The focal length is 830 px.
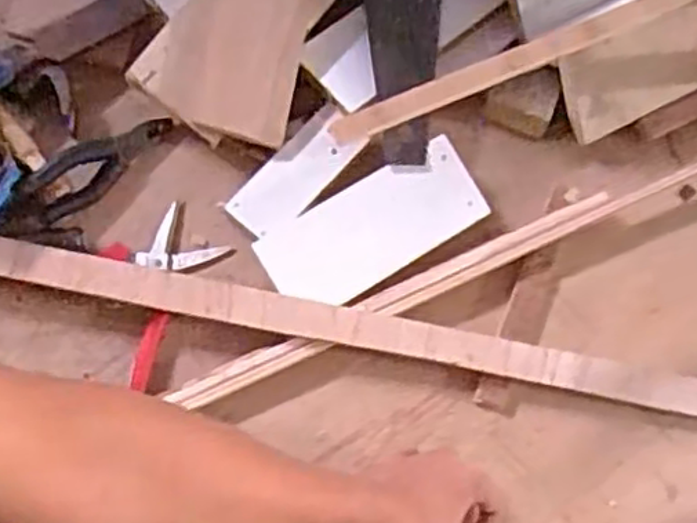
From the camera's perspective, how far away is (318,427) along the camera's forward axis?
691 mm

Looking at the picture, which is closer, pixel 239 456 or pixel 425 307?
pixel 239 456

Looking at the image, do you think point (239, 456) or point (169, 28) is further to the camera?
point (169, 28)

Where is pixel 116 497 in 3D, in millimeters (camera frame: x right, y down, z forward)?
(-104, 106, 366)

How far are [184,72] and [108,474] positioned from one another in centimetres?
46.7

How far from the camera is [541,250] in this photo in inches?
28.72

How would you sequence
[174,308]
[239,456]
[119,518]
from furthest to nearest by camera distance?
[174,308]
[239,456]
[119,518]

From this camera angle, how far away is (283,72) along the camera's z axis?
29.81 inches

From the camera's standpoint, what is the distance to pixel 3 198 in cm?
70.2

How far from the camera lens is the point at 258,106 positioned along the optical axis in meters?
0.754

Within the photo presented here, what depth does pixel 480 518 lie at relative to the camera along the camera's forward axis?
606 mm

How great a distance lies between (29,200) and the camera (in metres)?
0.719

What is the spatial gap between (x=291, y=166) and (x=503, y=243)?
197 millimetres

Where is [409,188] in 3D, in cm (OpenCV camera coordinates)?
(5.3, -6.3, 73.0)

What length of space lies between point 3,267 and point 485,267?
1.325ft

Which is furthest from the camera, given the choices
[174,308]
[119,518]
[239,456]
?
[174,308]

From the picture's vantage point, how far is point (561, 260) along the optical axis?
28.81 inches

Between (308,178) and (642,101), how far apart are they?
31.0 centimetres

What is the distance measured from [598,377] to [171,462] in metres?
0.413

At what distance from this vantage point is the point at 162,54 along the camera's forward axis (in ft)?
2.439

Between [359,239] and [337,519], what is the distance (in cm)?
30.1

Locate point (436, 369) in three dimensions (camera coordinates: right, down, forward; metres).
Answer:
(0.074, 0.091, 0.691)

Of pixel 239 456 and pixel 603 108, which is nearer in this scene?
pixel 239 456
